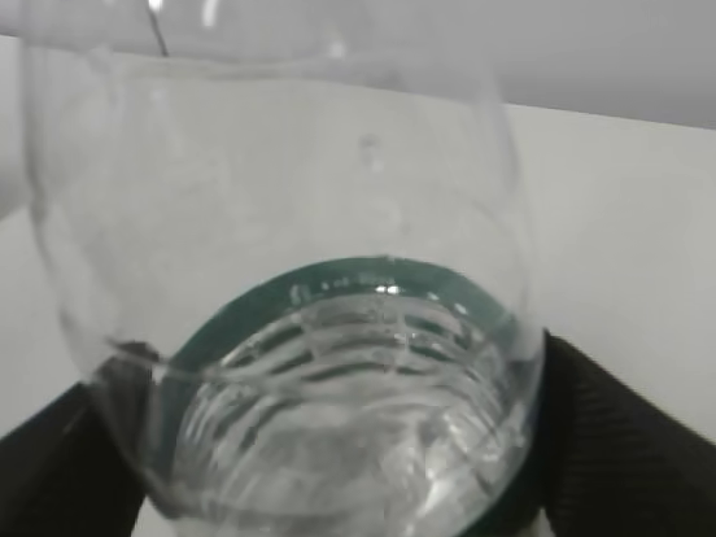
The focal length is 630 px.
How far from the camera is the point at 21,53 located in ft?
1.687

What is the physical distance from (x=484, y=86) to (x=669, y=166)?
0.377 ft

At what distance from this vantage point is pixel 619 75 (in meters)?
0.305

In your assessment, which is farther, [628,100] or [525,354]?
[628,100]

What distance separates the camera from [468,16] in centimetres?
32.8

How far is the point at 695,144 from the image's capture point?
272mm

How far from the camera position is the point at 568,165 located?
27.6cm

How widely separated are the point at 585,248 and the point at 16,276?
0.235 m

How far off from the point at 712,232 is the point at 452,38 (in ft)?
0.578

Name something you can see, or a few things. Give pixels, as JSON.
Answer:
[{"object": "bottle", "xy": [317, 378]}]

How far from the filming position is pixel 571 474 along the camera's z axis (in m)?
0.101

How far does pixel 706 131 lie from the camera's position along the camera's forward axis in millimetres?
278

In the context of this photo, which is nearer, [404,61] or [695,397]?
[695,397]

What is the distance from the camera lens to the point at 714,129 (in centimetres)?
29.6

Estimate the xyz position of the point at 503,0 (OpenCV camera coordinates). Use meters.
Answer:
(0.072, -0.133, 0.313)

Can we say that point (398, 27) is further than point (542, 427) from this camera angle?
Yes

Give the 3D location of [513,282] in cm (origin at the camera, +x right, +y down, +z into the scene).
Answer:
(5.5, 0.5, 22.8)
